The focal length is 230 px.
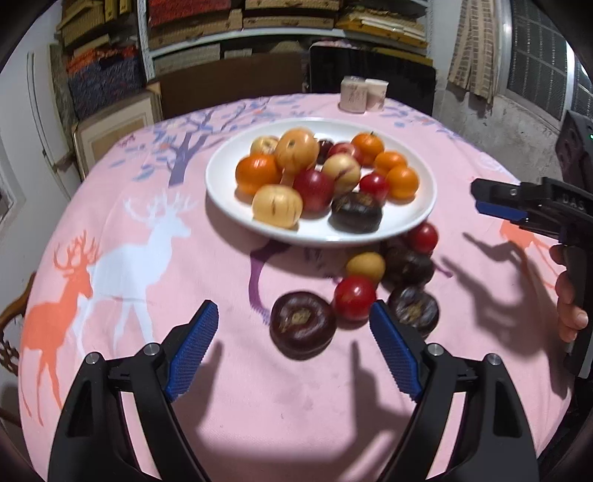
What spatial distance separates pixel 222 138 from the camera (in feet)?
1.16

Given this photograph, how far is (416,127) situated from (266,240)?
0.47 metres

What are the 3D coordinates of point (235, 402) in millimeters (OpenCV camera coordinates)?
(-35, 95, 110)

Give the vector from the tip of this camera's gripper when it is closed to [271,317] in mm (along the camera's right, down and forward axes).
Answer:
(-14, 12, 11)

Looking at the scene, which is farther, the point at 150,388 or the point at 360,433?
the point at 360,433

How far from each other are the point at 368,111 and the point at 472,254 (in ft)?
1.55

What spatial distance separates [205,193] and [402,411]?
27.9cm

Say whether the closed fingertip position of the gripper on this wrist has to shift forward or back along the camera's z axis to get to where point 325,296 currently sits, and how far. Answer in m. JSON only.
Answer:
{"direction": "forward", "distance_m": 0.033}

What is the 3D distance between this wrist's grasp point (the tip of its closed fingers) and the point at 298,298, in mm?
12

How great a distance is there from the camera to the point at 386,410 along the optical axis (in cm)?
10.4

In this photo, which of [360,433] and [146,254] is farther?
[146,254]

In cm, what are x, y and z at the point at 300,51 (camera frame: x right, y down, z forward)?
(4.3, -112.2, 97.7)

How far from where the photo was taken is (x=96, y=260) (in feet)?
0.58

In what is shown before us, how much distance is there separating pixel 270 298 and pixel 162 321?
8.3 centimetres

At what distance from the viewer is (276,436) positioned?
0.315 ft

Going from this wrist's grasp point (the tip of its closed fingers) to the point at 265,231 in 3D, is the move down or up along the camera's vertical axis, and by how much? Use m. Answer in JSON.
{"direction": "up", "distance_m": 0.044}

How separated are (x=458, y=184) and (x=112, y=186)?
21.08 inches

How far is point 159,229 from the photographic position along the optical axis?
0.21 m

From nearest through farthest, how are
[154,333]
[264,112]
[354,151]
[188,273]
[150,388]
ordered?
[150,388], [154,333], [188,273], [354,151], [264,112]

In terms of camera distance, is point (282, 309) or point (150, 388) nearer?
point (150, 388)

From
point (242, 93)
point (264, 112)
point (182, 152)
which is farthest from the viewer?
point (242, 93)

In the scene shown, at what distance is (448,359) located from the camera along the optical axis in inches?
2.37

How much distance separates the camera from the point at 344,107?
47.3 centimetres

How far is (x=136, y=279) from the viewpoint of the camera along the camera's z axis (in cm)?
16.3

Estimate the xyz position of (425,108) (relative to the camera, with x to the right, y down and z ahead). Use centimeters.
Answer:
(101.8, -104.0, 130.3)

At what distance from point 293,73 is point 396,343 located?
4.701 feet

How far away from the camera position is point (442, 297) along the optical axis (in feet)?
0.51
